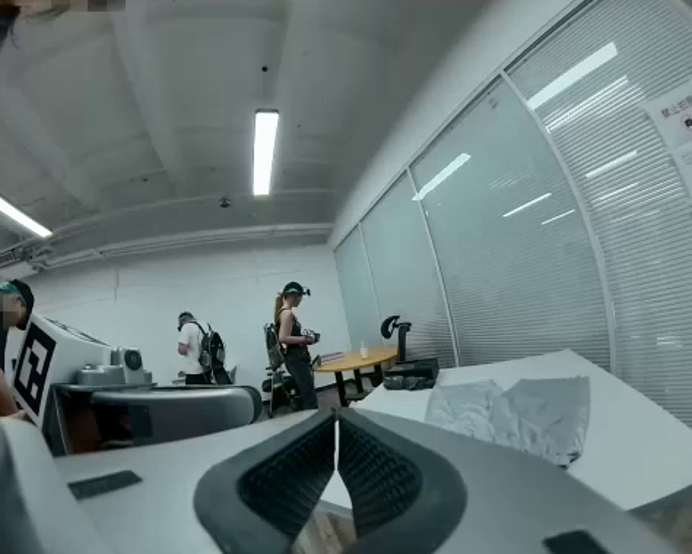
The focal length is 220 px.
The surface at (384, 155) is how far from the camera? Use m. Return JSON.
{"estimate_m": 2.121}
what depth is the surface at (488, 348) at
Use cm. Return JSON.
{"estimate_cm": 132.3}
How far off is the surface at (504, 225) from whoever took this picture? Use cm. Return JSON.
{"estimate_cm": 117.6}
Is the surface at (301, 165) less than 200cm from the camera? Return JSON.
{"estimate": false}
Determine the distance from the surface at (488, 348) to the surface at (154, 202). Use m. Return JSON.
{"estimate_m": 4.437}
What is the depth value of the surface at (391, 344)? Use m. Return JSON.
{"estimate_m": 2.387}
